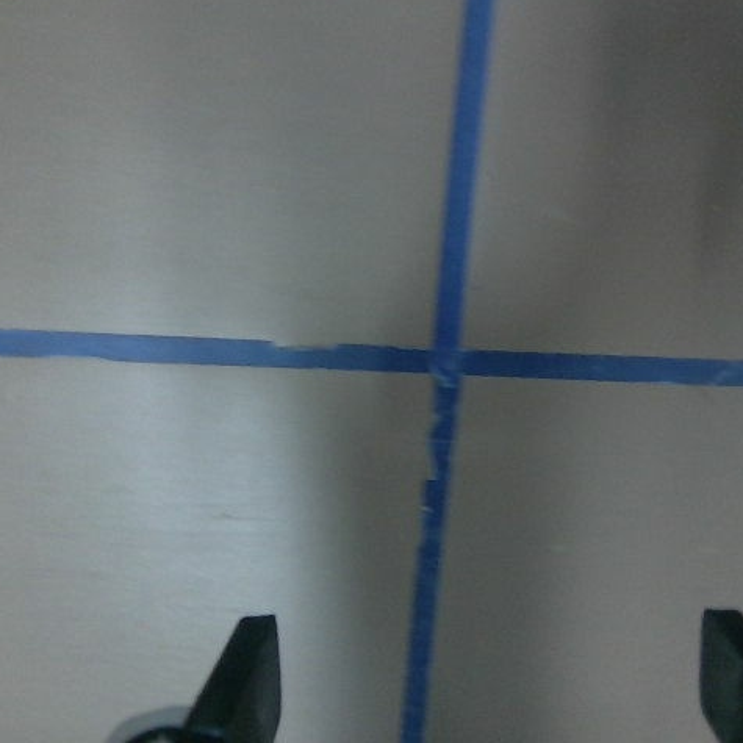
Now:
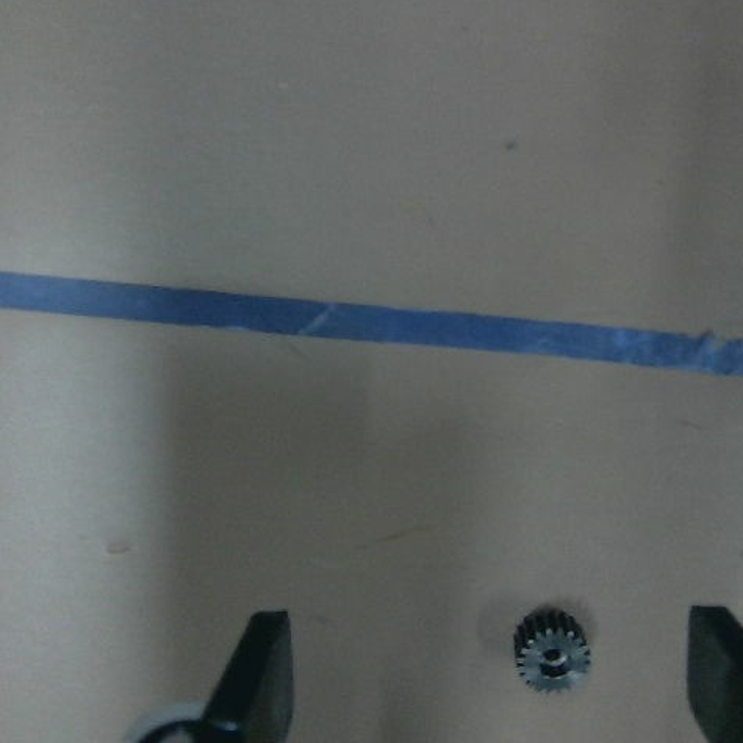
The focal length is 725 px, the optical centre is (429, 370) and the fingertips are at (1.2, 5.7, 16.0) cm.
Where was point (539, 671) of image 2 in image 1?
out of view
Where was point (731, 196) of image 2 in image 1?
out of view
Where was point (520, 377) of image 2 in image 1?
out of view
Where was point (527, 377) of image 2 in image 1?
out of view
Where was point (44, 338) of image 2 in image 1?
[522, 397]
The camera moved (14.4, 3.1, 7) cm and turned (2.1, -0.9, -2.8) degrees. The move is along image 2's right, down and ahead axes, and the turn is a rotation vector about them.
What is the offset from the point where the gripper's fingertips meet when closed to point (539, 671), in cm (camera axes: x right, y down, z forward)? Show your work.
Same point in image 1: out of view, so can't triangulate
Depth ~ 21.3 cm
Right of the camera = (x - centre x) * depth / focal length = (539 - 429) * 21.3 / 725 = 3.2 cm
Down from the camera = (y - centre y) * depth / focal length = (671 - 370) * 21.3 / 725 = 8.8 cm
Offset = (right, down, depth) - fingertips = (3.2, 8.8, 21.3) - (1.2, 5.7, 16.0) = (2.0, 3.1, 5.3) cm
Between the fingers? no
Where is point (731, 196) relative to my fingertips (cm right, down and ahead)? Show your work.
Same point in image 1: out of view, so can't triangulate
Depth ~ 19.3 cm
Right of the camera = (x - centre x) * depth / focal length = (731 - 429) * 19.3 / 725 = 8.0 cm
Down from the camera = (y - centre y) * depth / focal length = (196 - 370) * 19.3 / 725 = -4.6 cm
Offset = (right, down, depth) - fingertips = (8.0, -4.6, 19.3) - (1.2, 5.7, 16.0) = (6.8, -10.3, 3.3) cm
Between the fingers? no
